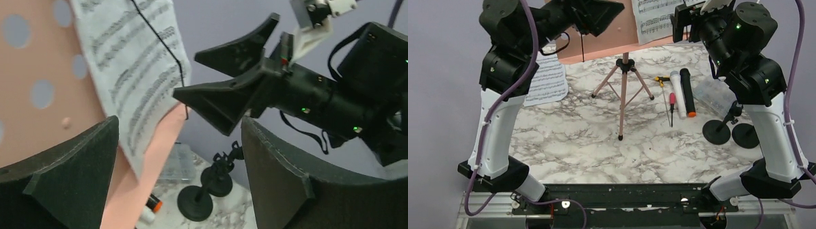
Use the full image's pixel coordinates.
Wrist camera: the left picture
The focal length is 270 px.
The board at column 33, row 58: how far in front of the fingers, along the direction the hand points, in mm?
42 millimeters in the pointing direction.
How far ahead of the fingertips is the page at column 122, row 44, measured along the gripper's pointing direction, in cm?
13.0 centimeters or so.
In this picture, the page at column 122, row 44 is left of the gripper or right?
I'm going with left.
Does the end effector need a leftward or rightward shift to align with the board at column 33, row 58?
It's left for the board at column 33, row 58.
